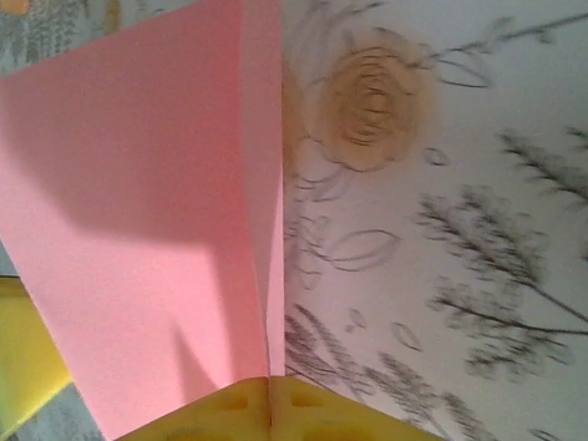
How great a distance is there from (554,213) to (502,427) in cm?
3.9

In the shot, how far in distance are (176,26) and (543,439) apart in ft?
0.376

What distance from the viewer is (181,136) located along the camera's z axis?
4.78 inches

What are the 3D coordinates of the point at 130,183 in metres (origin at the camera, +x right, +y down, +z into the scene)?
(-0.043, -0.010, 0.125)

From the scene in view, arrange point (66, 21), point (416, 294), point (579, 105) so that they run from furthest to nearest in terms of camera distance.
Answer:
1. point (66, 21)
2. point (416, 294)
3. point (579, 105)

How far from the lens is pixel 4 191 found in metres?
0.130

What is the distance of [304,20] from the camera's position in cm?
11.7

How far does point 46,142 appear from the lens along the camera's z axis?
0.126m

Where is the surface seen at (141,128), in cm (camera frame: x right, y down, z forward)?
(-3.9, -2.3, 12.2)

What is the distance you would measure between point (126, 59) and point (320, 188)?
0.193ft

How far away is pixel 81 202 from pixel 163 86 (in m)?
0.039

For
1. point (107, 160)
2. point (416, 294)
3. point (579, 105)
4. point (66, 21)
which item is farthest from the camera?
point (66, 21)

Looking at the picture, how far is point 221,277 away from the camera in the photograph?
0.416 ft

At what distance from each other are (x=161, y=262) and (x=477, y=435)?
0.083 meters

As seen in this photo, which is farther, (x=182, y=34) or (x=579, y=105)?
(x=182, y=34)

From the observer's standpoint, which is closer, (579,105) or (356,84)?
(579,105)

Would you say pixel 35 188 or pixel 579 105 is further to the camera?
pixel 35 188

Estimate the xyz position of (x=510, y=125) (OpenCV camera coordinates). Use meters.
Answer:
(0.036, -0.016, 0.082)

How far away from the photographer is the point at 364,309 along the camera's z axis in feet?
0.362

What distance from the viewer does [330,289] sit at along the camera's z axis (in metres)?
0.118

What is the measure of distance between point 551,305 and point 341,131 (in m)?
0.055

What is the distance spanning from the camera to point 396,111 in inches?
3.91

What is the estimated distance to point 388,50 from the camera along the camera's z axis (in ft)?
0.327
